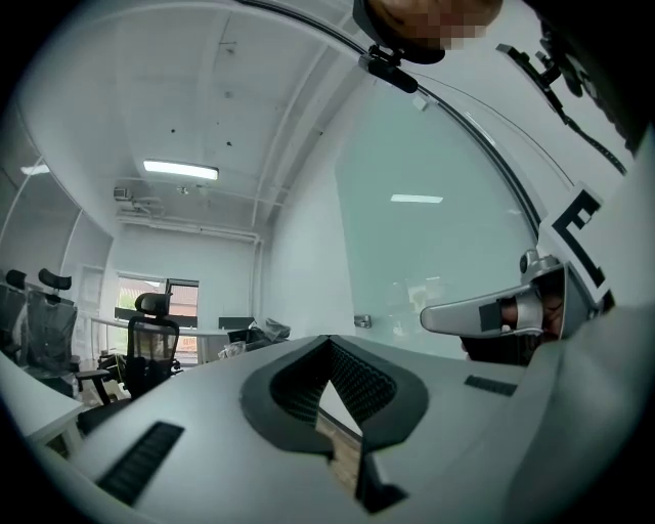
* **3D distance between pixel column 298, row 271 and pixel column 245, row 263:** 217 centimeters
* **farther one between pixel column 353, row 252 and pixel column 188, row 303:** pixel column 188, row 303
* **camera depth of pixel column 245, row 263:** 349 centimeters
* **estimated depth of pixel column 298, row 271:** 203 centimeters
